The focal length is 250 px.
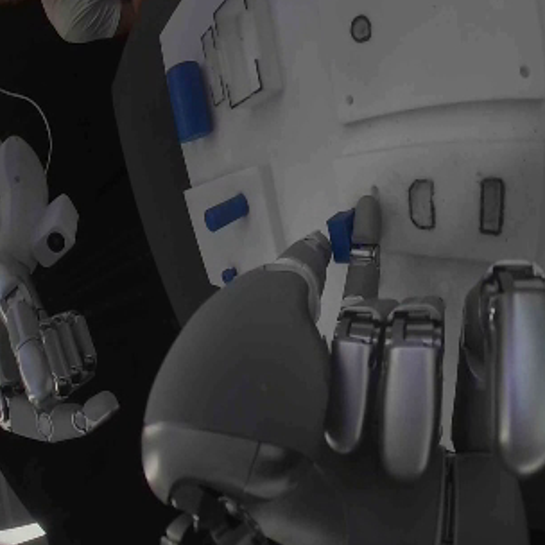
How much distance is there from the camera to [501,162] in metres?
0.07

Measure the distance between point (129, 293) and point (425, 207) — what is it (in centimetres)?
104.8

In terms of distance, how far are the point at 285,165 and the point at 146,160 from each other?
1.072 feet

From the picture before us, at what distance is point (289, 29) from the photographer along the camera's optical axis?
132mm

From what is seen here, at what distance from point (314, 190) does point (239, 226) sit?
3.23 inches

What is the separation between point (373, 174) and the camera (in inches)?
4.83

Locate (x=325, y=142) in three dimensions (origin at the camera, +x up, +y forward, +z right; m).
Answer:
(0.066, 0.145, 0.032)

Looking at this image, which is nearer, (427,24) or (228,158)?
(427,24)

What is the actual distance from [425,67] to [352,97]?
0.137ft

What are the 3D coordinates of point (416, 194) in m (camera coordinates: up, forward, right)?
(0.033, 0.109, 0.073)

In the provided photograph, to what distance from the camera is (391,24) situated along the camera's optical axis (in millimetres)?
85

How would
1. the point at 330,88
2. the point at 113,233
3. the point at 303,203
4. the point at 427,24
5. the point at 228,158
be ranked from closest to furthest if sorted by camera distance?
the point at 427,24, the point at 330,88, the point at 303,203, the point at 228,158, the point at 113,233

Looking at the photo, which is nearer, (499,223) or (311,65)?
(499,223)

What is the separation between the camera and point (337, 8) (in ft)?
0.33

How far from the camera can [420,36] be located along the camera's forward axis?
7.9cm

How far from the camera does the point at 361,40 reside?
99mm

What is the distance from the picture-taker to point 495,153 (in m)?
0.07

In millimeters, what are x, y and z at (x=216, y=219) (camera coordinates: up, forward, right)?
(31, 183, -43)

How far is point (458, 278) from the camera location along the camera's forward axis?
4.42 inches

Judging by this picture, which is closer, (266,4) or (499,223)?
(499,223)

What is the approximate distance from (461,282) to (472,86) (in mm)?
85

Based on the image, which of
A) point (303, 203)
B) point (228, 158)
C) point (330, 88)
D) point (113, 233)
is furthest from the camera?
point (113, 233)

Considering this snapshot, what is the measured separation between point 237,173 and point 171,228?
238 millimetres
